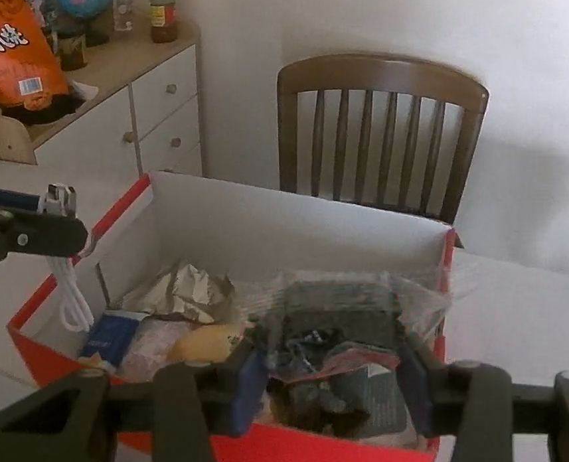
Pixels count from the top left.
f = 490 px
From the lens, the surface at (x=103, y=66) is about 37.8 in away.
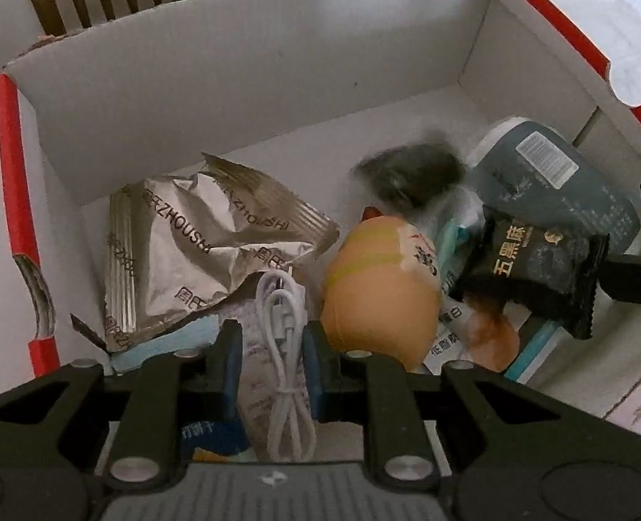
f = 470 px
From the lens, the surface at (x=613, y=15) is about 16.4 in away.
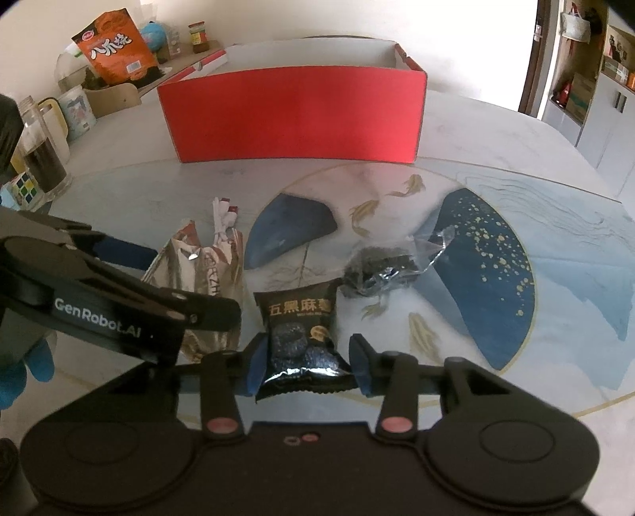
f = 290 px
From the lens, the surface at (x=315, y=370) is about 4.9 in away.
